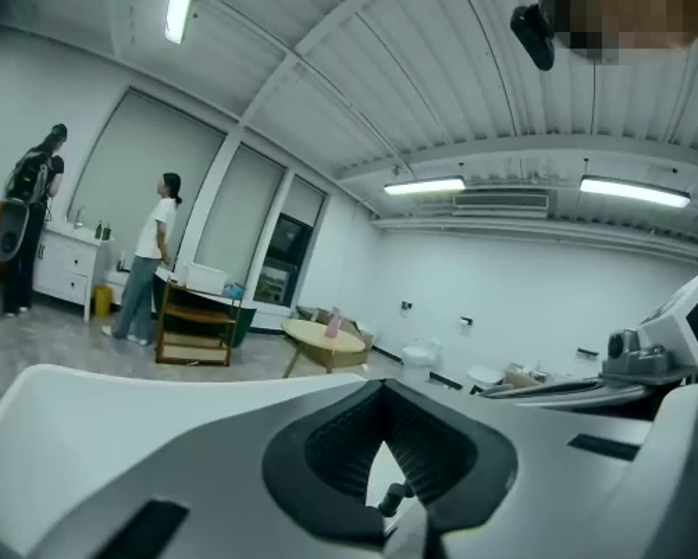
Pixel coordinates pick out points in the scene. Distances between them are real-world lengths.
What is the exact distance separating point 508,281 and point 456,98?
8.114 feet

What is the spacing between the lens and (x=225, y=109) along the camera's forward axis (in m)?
2.00

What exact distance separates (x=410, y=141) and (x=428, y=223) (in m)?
1.44

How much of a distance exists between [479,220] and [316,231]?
2.60m

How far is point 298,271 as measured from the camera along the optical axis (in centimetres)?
361.3

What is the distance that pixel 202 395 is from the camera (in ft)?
2.13

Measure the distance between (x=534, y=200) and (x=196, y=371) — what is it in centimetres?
394.9

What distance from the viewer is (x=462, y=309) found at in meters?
2.96

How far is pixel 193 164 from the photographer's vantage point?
87.09 inches

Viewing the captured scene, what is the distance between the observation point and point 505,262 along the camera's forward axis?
263.5 cm

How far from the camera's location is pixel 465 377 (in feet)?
8.79

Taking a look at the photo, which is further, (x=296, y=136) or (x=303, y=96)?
(x=296, y=136)

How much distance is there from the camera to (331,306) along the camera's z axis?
388.1cm

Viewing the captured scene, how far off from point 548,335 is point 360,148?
3.60 m

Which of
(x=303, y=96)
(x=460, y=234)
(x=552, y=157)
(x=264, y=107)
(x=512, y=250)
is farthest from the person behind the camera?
(x=460, y=234)

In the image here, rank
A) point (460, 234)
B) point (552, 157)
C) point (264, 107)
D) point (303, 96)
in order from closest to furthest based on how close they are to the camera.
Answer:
point (552, 157) → point (303, 96) → point (264, 107) → point (460, 234)

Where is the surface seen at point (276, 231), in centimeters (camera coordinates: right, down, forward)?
(-115.2, -75.0, 323.5)

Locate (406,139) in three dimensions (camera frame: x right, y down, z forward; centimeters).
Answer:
(63.5, -164.3, 213.9)

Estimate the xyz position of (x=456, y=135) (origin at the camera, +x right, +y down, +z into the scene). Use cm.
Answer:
(108.6, -152.9, 178.0)

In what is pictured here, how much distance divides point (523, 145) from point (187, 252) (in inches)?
148.11

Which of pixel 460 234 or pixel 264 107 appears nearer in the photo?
pixel 264 107

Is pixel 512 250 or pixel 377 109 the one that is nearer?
pixel 377 109

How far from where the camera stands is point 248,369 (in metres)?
1.97
